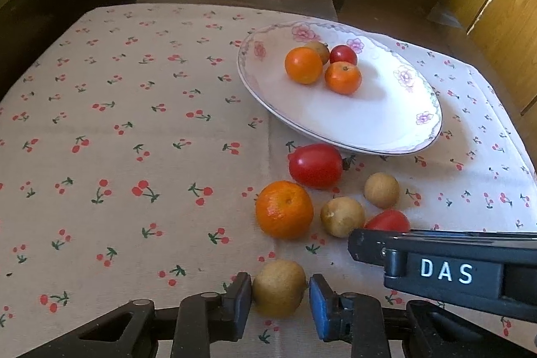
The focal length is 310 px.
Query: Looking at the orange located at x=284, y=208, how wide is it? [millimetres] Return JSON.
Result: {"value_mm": 33}
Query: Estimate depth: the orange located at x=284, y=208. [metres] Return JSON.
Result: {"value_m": 0.173}
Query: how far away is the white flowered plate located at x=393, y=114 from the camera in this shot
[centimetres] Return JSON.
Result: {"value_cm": 26.9}
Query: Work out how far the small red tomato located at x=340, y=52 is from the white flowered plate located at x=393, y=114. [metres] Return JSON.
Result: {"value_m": 0.078}
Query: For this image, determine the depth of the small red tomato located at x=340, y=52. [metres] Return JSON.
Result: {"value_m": 0.269}
